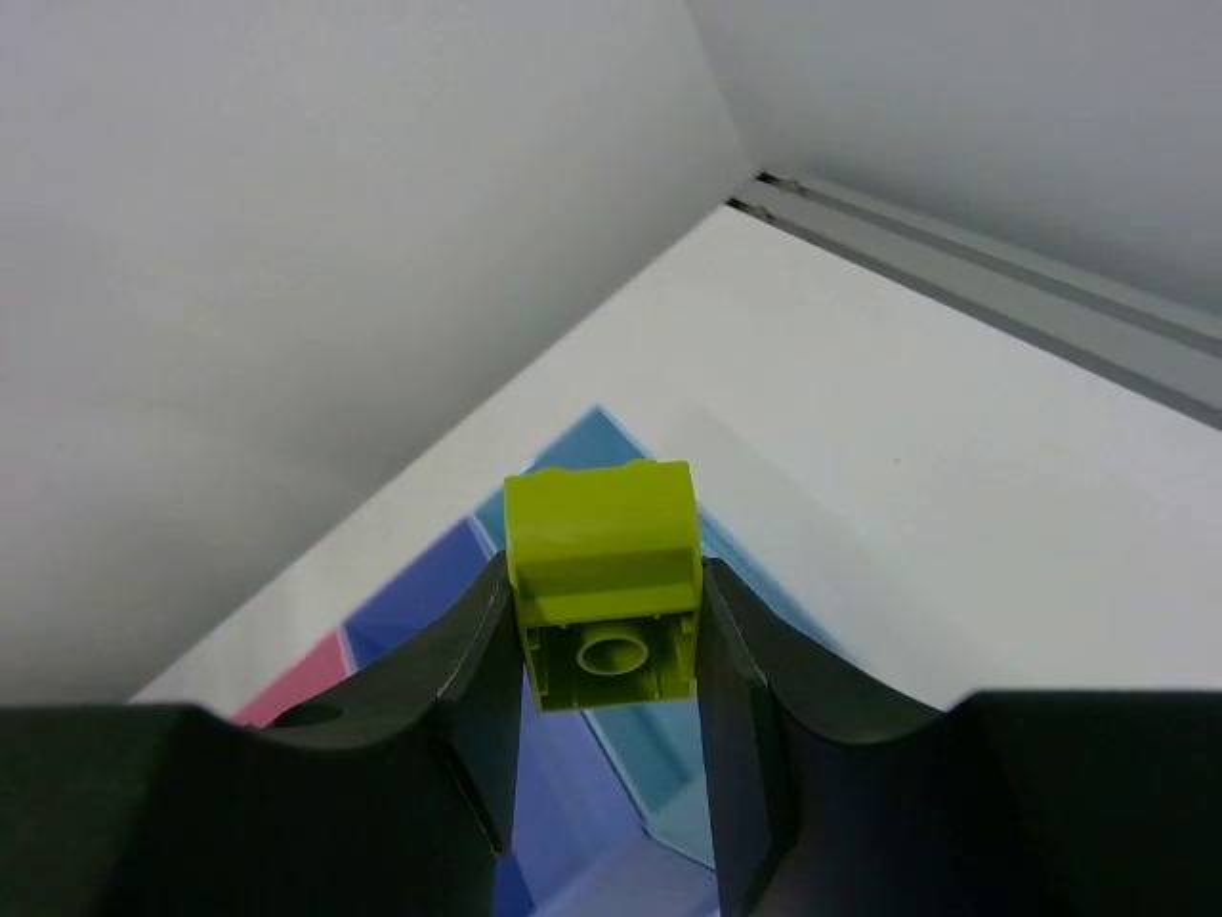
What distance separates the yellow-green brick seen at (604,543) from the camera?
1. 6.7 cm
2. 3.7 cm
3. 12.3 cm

3

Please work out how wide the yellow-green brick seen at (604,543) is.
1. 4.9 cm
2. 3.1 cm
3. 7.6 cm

2

